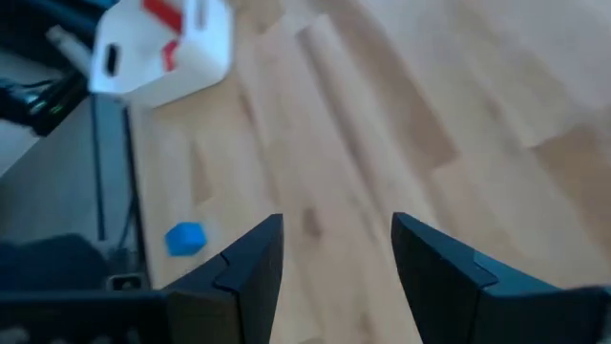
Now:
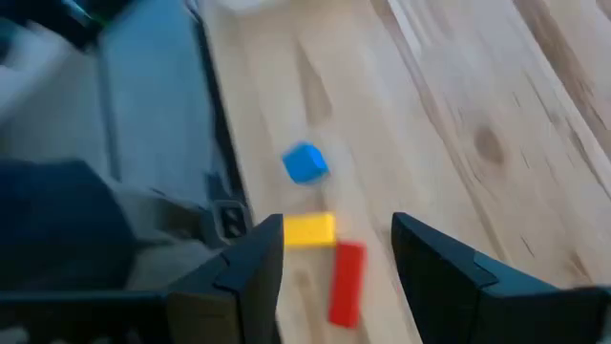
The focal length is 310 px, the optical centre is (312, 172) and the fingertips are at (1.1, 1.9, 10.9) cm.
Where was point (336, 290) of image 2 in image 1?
out of view
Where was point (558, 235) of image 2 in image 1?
[356, 297]
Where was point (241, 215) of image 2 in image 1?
[136, 281]
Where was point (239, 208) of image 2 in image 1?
[134, 277]
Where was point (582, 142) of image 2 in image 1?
[368, 220]
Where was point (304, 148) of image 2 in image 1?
[184, 226]
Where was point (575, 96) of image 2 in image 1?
[366, 184]
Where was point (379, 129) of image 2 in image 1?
[241, 208]
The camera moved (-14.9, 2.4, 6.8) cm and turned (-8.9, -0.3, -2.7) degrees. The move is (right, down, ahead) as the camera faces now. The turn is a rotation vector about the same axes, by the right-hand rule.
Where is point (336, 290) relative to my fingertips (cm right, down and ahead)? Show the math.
In image 1: out of view, so can't triangulate
Depth by eye ≈ 28.8 cm
Right of the camera = (x - centre x) · depth / focal length = (336 - 312) · 28.8 / 310 = 2.2 cm
Down from the camera = (y - centre y) · depth / focal length = (290 - 172) · 28.8 / 310 = 11.0 cm
Offset = (right, down, depth) - fingertips = (2.2, 11.0, 28.8) - (1.1, 1.9, 10.9) = (1.1, 9.1, 17.9) cm
Between the fingers? no
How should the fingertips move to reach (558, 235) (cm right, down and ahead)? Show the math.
In image 1: (356, 297)
Lens distortion: small
Without the rotation = (356, 297) rotated by (8.9, 0.3, 2.7) degrees = (351, 246)
Disparity in x = 351 - 558 = -207 px
Pixels from centre = 351 - 312 = 39 px
Depth = (focal length · move right - pixels from centre · move ahead) / disparity = (310 · (-14.9) - 39 · 6.8) / (-207) = (-4619 - 265.2) / (-207) = -4884.2 / (-207) = 23.6 cm
Right of the camera ≈ 19.0 cm
Down from the camera ≈ 4.9 cm
Offset = (right, down, depth) - fingertips = (19.0, 4.9, 23.6) - (1.1, 1.9, 10.9) = (17.9, 3.0, 12.7) cm
Between the fingers? no
